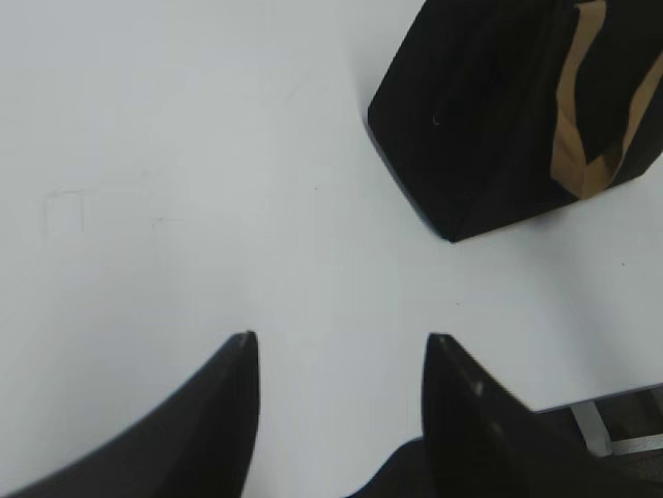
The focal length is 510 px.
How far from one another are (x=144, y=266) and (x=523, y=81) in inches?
10.81

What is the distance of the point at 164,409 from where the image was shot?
0.273 feet

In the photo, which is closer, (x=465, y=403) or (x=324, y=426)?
(x=465, y=403)

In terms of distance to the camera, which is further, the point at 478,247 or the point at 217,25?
the point at 217,25

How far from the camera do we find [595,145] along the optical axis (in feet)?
1.127

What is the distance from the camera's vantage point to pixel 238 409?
97 mm

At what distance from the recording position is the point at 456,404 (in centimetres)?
9.3

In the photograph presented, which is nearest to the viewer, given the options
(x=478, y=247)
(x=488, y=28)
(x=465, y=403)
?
(x=465, y=403)

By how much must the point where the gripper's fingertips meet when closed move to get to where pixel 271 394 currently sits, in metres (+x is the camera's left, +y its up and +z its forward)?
(0.042, -0.069, 0.202)

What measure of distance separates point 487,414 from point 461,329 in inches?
11.38

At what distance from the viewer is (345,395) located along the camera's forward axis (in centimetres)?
32.7

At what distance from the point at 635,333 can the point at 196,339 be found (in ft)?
1.028

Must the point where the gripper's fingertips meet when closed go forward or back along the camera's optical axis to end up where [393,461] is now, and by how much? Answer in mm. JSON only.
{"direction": "forward", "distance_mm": 188}

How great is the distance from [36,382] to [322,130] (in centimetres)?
29.3

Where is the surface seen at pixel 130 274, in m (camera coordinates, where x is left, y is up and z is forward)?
(0.143, -0.028, 0.358)

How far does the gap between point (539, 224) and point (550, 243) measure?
0.019m

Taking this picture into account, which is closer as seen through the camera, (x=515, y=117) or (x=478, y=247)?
(x=515, y=117)

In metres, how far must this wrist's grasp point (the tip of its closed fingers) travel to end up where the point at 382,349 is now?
0.234

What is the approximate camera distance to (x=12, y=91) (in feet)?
1.455

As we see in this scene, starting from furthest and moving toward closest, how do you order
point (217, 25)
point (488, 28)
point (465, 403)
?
1. point (217, 25)
2. point (488, 28)
3. point (465, 403)

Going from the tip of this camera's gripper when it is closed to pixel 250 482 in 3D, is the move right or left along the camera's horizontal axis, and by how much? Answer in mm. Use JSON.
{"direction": "left", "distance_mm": 51}

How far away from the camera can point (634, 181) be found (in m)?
0.464

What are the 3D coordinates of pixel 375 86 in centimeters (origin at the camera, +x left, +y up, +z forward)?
(-4.1, 14.7, 50.6)

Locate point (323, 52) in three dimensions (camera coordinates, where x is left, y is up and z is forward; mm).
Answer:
(11, 188, 529)

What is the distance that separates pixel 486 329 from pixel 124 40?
427 millimetres

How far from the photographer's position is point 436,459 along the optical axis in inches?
4.17

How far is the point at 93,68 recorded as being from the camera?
1.551ft
